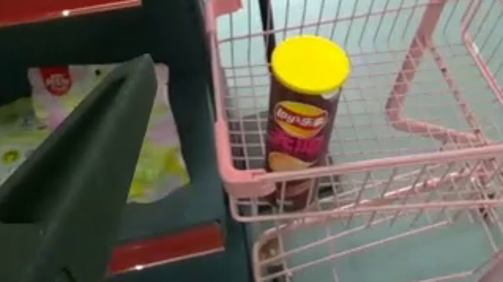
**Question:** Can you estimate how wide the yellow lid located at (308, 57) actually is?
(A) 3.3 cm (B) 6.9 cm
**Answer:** B

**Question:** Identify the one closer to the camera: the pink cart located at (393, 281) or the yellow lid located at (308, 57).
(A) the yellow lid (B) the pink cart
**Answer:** A

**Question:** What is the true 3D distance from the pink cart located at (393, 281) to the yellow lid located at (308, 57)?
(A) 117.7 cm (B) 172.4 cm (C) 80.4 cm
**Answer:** C

